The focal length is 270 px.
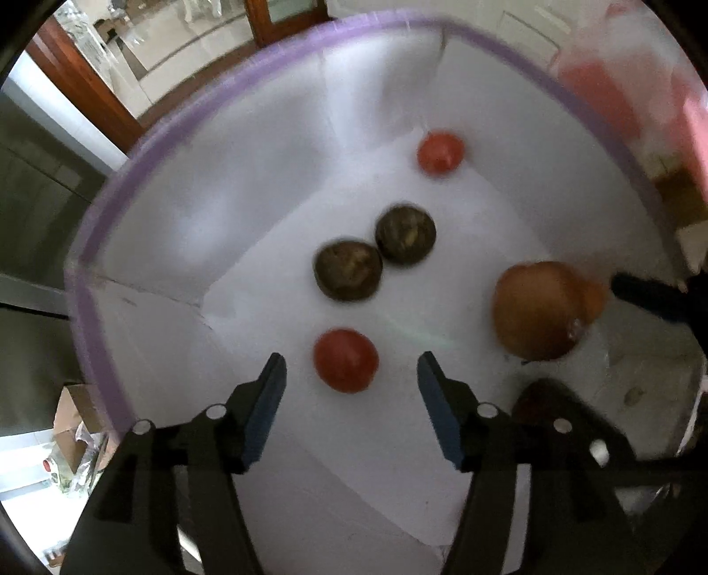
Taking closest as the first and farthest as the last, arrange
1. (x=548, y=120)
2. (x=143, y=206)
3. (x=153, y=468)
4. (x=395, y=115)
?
1. (x=153, y=468)
2. (x=143, y=206)
3. (x=548, y=120)
4. (x=395, y=115)

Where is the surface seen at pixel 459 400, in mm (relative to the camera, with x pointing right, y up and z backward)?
(34, -36, -79)

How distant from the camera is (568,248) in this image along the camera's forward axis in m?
0.170

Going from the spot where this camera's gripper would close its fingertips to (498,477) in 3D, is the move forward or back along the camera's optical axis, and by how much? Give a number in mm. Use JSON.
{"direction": "back", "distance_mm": 84}

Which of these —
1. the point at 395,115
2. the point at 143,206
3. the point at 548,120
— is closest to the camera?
the point at 143,206

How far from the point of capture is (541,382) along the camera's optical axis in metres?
0.169

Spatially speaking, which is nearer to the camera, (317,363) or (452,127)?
(317,363)

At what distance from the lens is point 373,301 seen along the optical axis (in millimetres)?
184

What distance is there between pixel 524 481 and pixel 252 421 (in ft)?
0.764

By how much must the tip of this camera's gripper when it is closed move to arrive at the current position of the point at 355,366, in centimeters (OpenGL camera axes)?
(0.1, -0.8, -1.8)

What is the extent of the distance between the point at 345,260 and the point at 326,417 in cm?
10.6

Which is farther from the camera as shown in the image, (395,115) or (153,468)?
(395,115)

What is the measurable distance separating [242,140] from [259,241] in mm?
88

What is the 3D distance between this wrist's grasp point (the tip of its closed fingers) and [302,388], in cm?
6.5

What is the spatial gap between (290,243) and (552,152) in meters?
0.200

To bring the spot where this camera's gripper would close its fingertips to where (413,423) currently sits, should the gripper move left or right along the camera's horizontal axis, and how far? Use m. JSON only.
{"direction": "right", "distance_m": 0.042}

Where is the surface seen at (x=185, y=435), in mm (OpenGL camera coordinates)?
(-53, -45, -65)

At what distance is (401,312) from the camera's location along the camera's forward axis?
183 millimetres

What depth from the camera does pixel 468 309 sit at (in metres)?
0.183

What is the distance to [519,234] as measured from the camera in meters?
0.192

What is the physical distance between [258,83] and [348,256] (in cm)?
11.2

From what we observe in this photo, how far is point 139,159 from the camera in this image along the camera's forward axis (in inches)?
2.99

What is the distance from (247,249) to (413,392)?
0.514ft

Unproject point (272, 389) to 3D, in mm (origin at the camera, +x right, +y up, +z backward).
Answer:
(-31, -37, -95)

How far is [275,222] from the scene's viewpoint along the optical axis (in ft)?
0.624

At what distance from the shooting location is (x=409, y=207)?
17.3 centimetres

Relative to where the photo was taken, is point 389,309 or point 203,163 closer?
point 203,163
